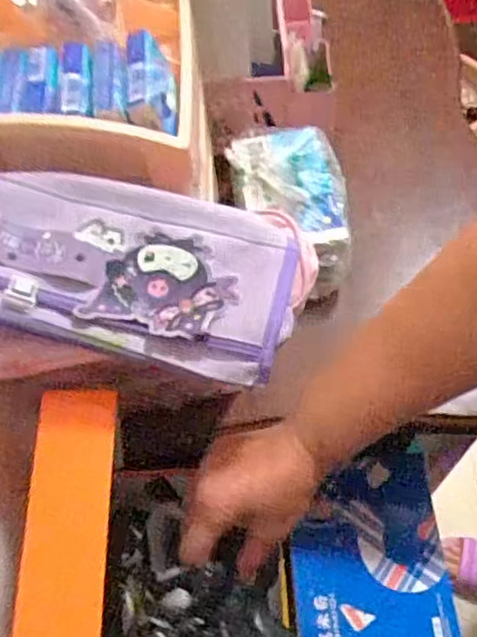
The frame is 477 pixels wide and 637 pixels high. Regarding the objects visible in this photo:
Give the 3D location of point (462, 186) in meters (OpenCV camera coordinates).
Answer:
(0.263, -0.153, 0.716)

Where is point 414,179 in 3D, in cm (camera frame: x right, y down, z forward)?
(21.0, -16.5, 72.9)

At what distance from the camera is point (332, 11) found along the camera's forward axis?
90.5 cm

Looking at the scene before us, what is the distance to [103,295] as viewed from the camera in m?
0.400

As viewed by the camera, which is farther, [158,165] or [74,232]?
[158,165]

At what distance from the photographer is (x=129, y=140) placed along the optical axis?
1.444 feet

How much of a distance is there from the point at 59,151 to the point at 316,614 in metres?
0.514

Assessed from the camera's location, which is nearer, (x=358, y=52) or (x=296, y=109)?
(x=296, y=109)

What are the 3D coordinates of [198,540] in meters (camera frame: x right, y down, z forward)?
(-0.028, 0.153, 0.414)

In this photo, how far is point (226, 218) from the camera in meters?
0.414

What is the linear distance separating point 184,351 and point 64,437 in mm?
103

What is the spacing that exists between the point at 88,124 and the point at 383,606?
553 mm

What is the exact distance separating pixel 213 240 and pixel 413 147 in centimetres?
46.0

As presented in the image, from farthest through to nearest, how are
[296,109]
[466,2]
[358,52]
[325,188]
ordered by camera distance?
[466,2], [358,52], [296,109], [325,188]

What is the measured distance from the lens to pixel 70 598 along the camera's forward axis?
0.372 meters

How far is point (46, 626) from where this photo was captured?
0.366 m

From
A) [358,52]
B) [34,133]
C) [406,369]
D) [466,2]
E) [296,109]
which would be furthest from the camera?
[466,2]

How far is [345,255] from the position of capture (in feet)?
1.985

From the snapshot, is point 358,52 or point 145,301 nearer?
point 145,301

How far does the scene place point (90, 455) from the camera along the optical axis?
0.405 meters

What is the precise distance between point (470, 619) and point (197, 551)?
0.902m

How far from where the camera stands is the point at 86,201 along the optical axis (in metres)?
0.419

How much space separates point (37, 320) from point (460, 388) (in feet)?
0.881
